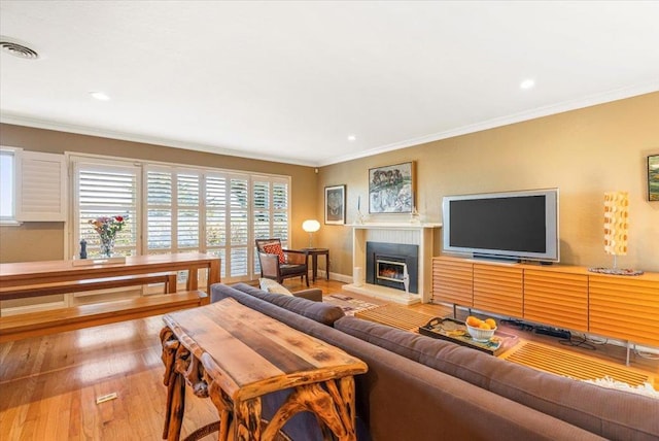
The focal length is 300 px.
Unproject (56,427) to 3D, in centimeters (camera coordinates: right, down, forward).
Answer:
(-163, 123, 181)

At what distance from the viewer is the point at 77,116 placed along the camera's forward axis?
3.76 meters

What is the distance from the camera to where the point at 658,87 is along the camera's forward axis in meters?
2.75

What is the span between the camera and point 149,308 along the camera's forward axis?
2742 millimetres

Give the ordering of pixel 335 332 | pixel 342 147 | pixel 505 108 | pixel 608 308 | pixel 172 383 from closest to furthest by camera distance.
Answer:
pixel 335 332 → pixel 172 383 → pixel 608 308 → pixel 505 108 → pixel 342 147

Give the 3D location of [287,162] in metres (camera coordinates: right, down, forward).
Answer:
(-0.86, -1.20, 6.28)

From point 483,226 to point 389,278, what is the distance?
188 cm

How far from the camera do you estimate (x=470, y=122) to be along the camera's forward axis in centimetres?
393

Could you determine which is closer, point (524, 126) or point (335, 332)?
point (335, 332)

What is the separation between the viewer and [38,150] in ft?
13.0

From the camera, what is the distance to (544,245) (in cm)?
323

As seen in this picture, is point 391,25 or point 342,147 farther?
point 342,147

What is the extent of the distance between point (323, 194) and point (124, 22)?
487 centimetres

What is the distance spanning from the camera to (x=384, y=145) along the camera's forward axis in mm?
5156

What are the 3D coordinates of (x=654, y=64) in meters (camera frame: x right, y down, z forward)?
(2.62, -1.26, 2.46)

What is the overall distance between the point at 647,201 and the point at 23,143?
6950mm

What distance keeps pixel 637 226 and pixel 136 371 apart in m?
4.63

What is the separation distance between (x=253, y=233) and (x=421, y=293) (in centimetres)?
324

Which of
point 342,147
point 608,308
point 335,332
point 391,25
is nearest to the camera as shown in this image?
point 335,332

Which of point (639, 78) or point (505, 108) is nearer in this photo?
point (639, 78)

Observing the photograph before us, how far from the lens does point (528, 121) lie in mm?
3584

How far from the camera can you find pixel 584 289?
276cm

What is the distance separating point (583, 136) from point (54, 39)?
472 cm
